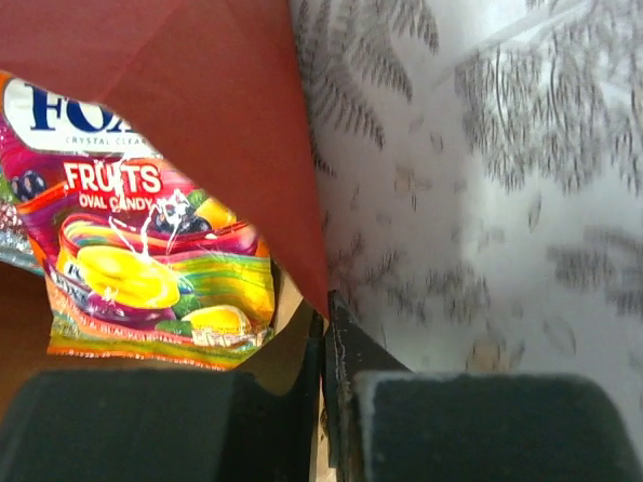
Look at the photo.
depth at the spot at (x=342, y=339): 9.6 centimeters
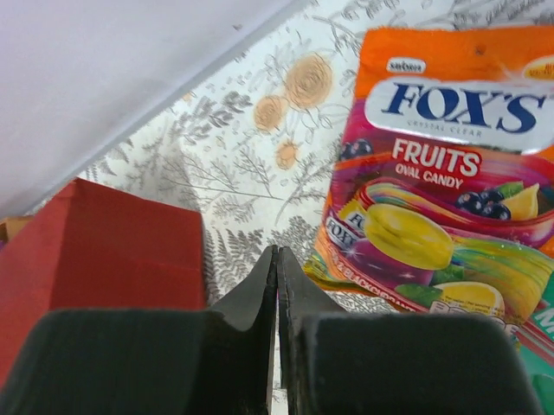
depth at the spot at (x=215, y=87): 30.2 centimeters
